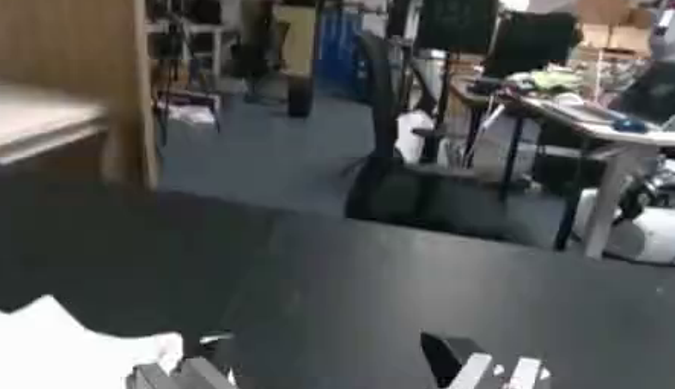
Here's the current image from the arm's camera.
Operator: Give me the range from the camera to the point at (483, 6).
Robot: 217.5 cm
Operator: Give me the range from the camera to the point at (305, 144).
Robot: 445.0 cm
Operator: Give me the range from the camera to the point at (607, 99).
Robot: 211.4 cm
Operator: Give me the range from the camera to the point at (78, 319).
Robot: 36.8 cm
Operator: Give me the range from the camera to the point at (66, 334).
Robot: 32.8 cm
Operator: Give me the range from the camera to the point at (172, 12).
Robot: 399.3 cm
